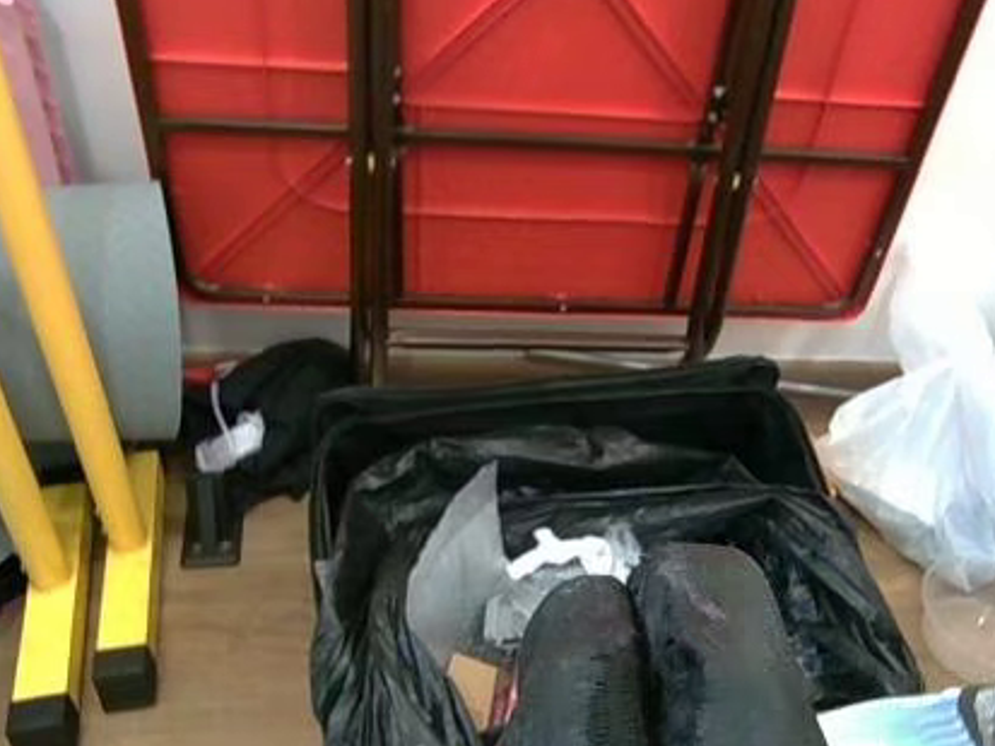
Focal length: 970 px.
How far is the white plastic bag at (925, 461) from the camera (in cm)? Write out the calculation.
Actual span ≈ 33.7 cm
Endpoints: (903, 554), (966, 294)
Apparent span = √((966 − 903)² + (554 − 294)²) = 268 px
Distance from the camera = focal length × actual span / apparent span = 970 × 33.7 / 268 = 122.0 cm
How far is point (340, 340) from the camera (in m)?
1.261
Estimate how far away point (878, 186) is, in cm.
116.5
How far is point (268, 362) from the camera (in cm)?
123.0
